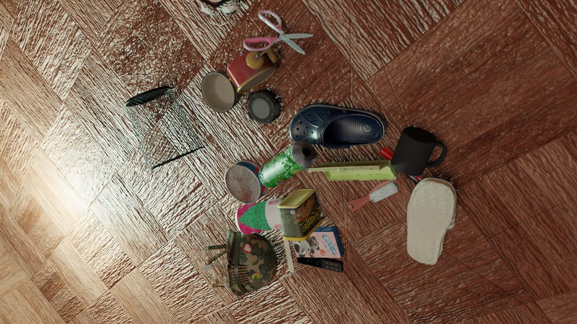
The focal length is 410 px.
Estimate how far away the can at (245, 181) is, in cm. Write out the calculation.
Opposite edges: (246, 160), (246, 203)
Physical size across the line of sight ≈ 13.2 cm
Apparent size = 203 − 160 = 43 px
Depth = focal length × physical size / apparent size = 410 × 13.2 / 43 = 125.9 cm
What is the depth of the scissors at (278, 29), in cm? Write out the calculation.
Opposite edges: (261, 10), (312, 36)
Physical size across the line of sight ≈ 13.8 cm
Apparent size = √((312 − 261)² + (36 − 10)²) = 57 px
Depth = focal length × physical size / apparent size = 410 × 13.8 / 57 = 99.3 cm
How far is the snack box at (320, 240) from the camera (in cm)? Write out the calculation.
Opposite edges: (291, 244), (340, 241)
Physical size across the line of sight ≈ 14.8 cm
Apparent size = √((340 − 291)² + (244 − 241)²) = 49 px
Depth = focal length × physical size / apparent size = 410 × 14.8 / 49 = 123.8 cm
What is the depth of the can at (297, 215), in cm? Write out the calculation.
Opposite edges: (300, 188), (300, 241)
Physical size across the line of sight ≈ 14.7 cm
Apparent size = 241 − 188 = 53 px
Depth = focal length × physical size / apparent size = 410 × 14.7 / 53 = 113.7 cm
